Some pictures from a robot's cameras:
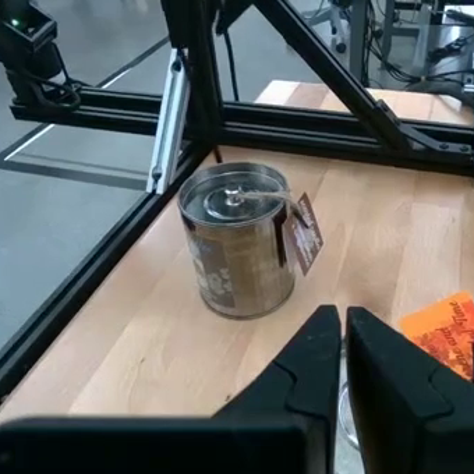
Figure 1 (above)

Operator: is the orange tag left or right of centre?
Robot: right
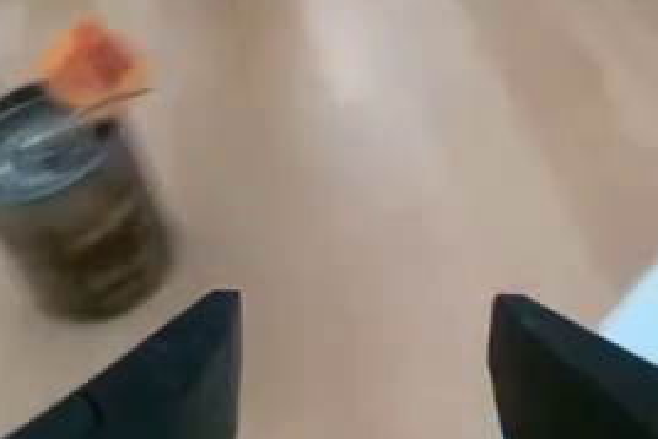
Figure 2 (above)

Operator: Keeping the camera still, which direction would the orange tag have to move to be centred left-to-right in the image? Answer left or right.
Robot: right
